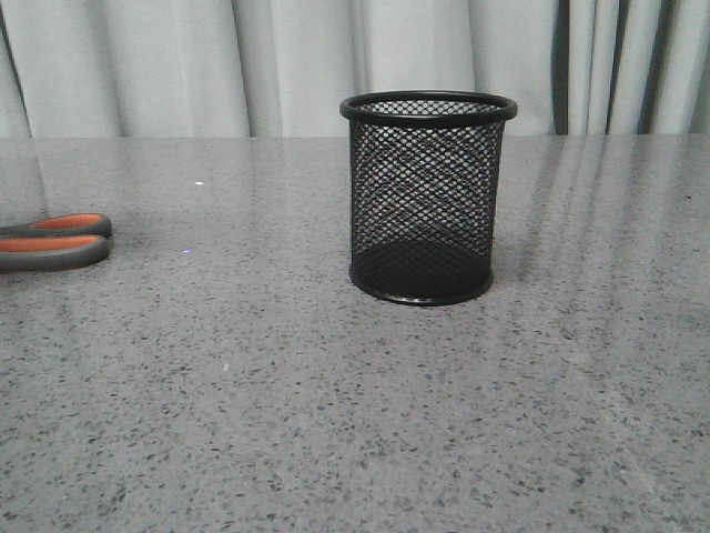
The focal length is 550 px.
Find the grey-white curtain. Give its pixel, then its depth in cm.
(92, 68), 64.0 cm
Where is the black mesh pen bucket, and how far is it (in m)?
(425, 204), 0.260 m
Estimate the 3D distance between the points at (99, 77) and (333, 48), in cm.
27.9
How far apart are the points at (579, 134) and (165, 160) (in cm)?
53.4
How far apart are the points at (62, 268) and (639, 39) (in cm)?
67.1
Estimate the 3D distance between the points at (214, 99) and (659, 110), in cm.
55.6
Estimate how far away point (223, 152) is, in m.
0.680
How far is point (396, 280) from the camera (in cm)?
28.0
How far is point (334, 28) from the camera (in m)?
0.633
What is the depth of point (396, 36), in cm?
63.5
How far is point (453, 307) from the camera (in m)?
0.278
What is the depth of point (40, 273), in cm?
31.5
